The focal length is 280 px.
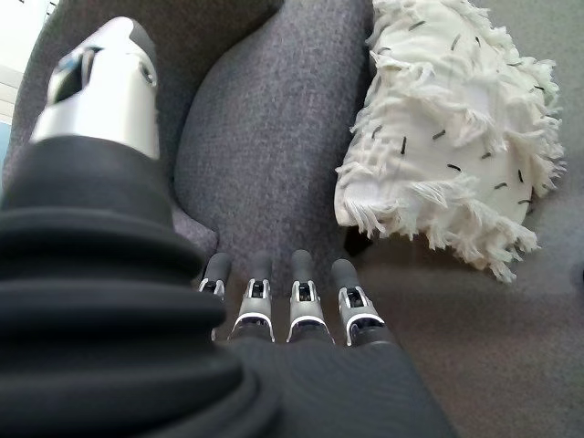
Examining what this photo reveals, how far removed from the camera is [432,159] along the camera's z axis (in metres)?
0.391

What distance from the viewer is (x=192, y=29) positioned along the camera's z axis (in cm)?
74.3

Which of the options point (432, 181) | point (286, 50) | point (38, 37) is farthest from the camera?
point (38, 37)

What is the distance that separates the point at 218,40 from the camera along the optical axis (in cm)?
76.1

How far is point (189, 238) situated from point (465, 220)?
469mm

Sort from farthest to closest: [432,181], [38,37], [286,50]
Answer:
1. [38,37]
2. [286,50]
3. [432,181]

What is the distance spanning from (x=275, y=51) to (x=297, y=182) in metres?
0.294

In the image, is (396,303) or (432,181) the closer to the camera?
(432,181)

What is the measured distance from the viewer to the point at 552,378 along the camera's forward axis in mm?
471

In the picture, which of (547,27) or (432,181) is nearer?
(432,181)

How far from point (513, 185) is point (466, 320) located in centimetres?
29.6

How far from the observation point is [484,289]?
0.566 m

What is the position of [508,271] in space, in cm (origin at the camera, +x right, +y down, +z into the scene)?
(43.9, 13.1, 53.3)

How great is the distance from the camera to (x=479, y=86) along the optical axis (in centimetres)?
40.5

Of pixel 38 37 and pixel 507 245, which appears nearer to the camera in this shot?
pixel 507 245

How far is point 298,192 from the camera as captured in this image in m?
0.454

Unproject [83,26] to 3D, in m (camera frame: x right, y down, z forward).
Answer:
(-0.489, -0.455, 0.761)

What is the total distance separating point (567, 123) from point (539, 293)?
31.7 centimetres

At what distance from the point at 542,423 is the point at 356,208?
0.490m

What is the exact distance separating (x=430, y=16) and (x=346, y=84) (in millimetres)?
141

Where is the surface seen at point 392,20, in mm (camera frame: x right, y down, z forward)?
(189, -279, 447)

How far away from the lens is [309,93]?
48.1 centimetres

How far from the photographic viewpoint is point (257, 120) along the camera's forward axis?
0.556 metres
